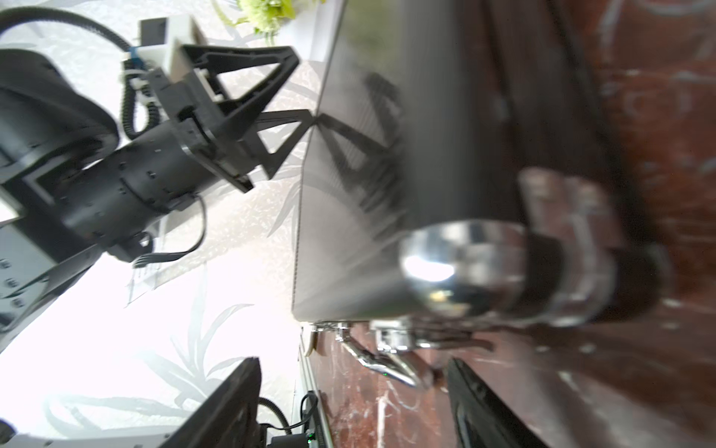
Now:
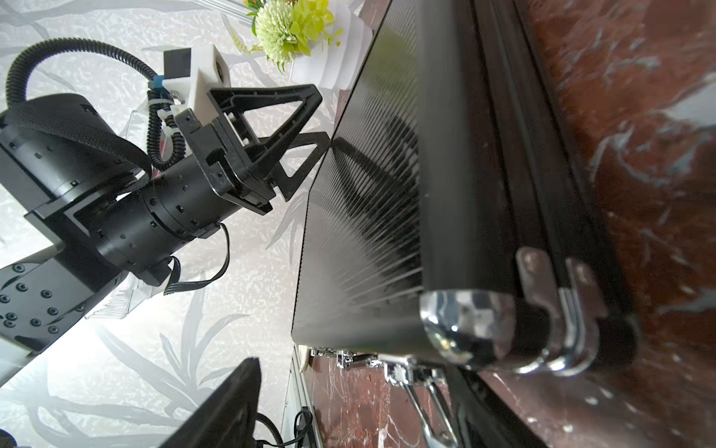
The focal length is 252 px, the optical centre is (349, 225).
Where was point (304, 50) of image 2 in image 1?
[289, 14]
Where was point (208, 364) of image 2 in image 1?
[215, 355]
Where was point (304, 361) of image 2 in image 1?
[308, 345]
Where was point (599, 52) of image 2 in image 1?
out of view
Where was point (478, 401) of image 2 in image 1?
on the gripper
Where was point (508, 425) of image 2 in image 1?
on the gripper
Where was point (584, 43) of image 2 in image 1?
out of view
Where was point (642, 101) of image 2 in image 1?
out of view
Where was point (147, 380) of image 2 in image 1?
[155, 372]
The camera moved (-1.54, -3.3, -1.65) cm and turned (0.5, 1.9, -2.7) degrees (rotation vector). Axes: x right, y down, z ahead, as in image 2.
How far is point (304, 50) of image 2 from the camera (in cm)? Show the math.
In image 1: (289, 14)
Lens distortion: small, but non-square pixels can throw off triangulation
Depth ≈ 33.5 cm
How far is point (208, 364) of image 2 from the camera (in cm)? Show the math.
In image 1: (215, 355)
Lens distortion: small, but non-square pixels can throw off triangulation
Depth ≈ 60.4 cm
